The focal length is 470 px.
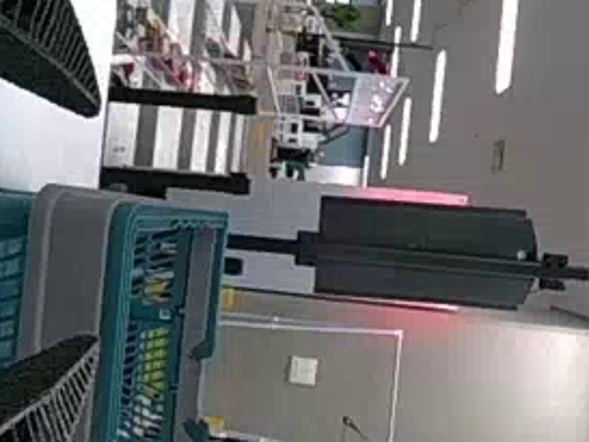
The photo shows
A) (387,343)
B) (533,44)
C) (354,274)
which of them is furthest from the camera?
(533,44)

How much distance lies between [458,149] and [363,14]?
2866mm

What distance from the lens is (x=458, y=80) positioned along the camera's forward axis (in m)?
5.306

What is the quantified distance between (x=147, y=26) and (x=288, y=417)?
6.092ft

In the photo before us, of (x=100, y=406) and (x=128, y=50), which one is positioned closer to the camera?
(x=100, y=406)

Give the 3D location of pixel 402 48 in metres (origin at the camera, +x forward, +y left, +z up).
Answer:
(6.420, -1.471, 2.356)

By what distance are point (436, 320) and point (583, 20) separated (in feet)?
7.791

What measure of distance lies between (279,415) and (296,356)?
29.3 cm

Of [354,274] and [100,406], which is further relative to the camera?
[354,274]

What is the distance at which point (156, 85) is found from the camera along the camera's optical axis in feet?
6.912

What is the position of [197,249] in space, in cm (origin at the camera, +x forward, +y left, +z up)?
(55.3, 11.5, -3.4)

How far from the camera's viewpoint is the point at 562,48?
331.5 centimetres

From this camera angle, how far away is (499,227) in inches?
60.65

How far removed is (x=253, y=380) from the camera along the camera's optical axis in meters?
2.249

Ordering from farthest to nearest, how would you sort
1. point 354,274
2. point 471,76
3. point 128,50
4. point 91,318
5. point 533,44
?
point 471,76, point 533,44, point 128,50, point 354,274, point 91,318

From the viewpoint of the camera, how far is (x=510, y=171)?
375.0cm

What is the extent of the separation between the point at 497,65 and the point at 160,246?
14.851ft

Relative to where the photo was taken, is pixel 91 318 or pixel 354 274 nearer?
pixel 91 318

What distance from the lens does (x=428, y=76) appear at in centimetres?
609.4

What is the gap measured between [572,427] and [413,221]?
1437mm

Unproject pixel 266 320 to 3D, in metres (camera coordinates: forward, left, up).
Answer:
(2.165, 0.131, -0.462)

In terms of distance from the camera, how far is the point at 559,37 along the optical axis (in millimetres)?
3361

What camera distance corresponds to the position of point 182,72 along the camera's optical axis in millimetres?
2142
